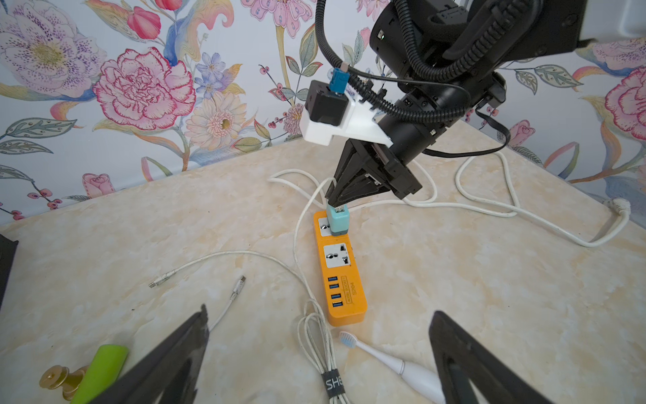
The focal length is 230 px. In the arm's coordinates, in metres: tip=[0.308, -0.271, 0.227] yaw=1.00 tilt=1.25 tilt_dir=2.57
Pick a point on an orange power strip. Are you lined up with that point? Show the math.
Orange power strip: at (344, 279)
Spot straight below the gripper: (320, 393)
Error right in the image: about 0.031 m
Error up in the image: about 0.105 m
Image right, in the arm's axes = (cos(yaw), sin(yaw)) = (cos(1.00), sin(1.00)) = (0.540, 0.841)
Image up, in the arm's axes = (-sin(yaw), cos(yaw)) = (-0.841, 0.540)
Move = error right * image right + error up * image up = 0.031 * (0.540, 0.841) + 0.105 * (-0.841, 0.540) = (-0.072, 0.083) m
Goal = tip + move = (0.308, -0.271) + (-0.072, 0.083) = (0.236, -0.188) m
Length of the move = sqrt((-0.072)^2 + 0.083^2) = 0.110 m
Lined up (within 0.02 m)? 0.110 >= 0.02, so no
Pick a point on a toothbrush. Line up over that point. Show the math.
Toothbrush: at (395, 363)
Spot straight below the gripper: (320, 393)
Error right in the image: about 0.086 m
Error up in the image: about 0.024 m
Image right, in the arm's axes = (cos(yaw), sin(yaw)) = (cos(1.00), sin(1.00)) = (0.540, 0.841)
Image up, in the arm's axes = (-sin(yaw), cos(yaw)) = (-0.841, 0.540)
Move = error right * image right + error up * image up = 0.086 * (0.540, 0.841) + 0.024 * (-0.841, 0.540) = (0.026, 0.085) m
Goal = tip + move = (0.308, -0.271) + (0.026, 0.085) = (0.334, -0.186) m
Length of the move = sqrt(0.026^2 + 0.085^2) = 0.089 m
Lined up before the move (within 0.02 m)? 0.089 >= 0.02, so no
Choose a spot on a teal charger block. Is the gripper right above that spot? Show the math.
Teal charger block: at (336, 221)
Spot straight below the gripper: (320, 393)
Error right in the image: about 0.023 m
Error up in the image: about 0.169 m
Image right, in the arm's axes = (cos(yaw), sin(yaw)) = (cos(1.00), sin(1.00)) = (0.540, 0.841)
Image up, in the arm's axes = (-sin(yaw), cos(yaw)) = (-0.841, 0.540)
Move = error right * image right + error up * image up = 0.023 * (0.540, 0.841) + 0.169 * (-0.841, 0.540) = (-0.130, 0.111) m
Goal = tip + move = (0.308, -0.271) + (-0.130, 0.111) = (0.178, -0.160) m
Length of the move = sqrt((-0.130)^2 + 0.111^2) = 0.171 m
Lined up (within 0.02 m)? 0.171 >= 0.02, so no
